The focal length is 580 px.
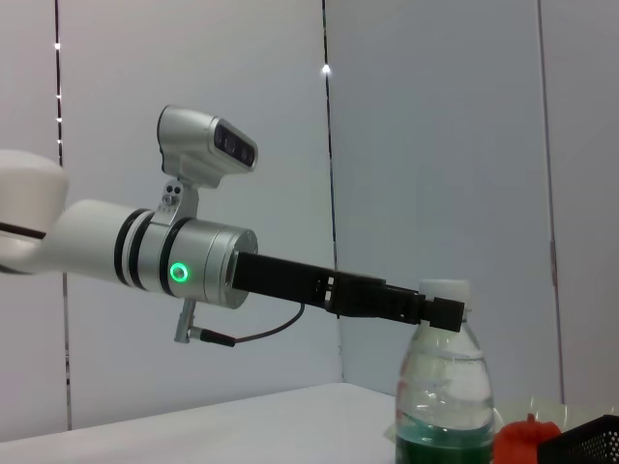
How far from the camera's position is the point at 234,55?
89.3 cm

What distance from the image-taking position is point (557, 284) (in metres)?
0.61

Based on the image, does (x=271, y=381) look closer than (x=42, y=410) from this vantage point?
No

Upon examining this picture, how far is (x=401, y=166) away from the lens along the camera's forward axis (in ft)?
2.67

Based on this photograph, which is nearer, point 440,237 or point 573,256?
point 573,256

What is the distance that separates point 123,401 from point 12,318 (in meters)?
0.18

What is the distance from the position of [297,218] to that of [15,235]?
0.54 m

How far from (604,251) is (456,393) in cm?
31.1

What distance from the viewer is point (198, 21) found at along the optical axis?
34.26 inches

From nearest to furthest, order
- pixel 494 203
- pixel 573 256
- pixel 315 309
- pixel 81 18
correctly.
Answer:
pixel 573 256 < pixel 494 203 < pixel 81 18 < pixel 315 309

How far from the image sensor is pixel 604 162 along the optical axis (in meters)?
0.57

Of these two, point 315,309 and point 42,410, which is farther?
point 315,309

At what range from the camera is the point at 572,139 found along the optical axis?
59.7cm

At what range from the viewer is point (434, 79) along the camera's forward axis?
0.76 m

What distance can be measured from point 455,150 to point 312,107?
29.8 cm

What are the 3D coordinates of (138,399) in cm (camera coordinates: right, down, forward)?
(-24.3, 22.8, 80.8)

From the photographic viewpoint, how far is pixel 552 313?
61.9 cm

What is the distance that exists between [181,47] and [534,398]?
2.166 feet

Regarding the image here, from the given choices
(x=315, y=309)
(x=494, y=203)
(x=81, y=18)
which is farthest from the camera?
(x=315, y=309)

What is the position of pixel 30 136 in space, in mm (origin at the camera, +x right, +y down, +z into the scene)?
(-368, -125, 762)

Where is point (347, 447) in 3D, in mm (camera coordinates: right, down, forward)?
(34, 228, 628)

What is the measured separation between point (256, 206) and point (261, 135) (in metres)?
0.11

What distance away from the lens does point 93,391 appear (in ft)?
2.57
